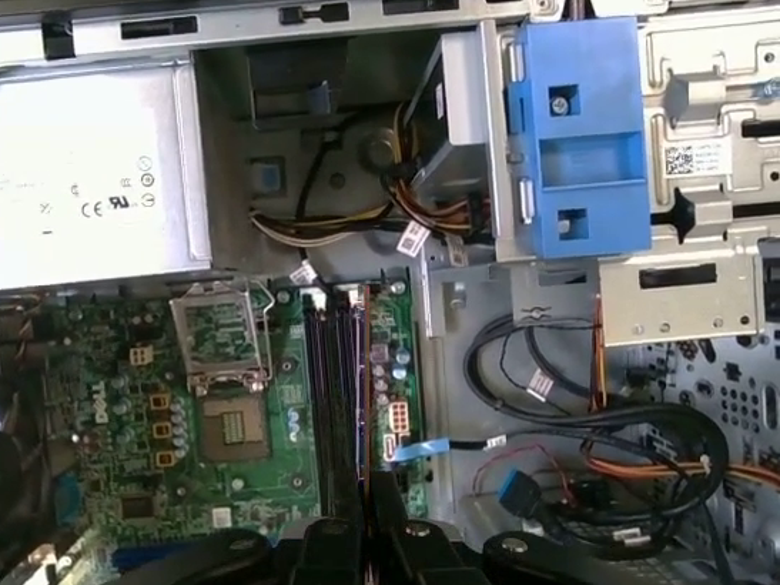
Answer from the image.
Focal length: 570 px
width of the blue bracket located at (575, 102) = 4.5 centimeters
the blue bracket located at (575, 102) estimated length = 8.1 centimeters
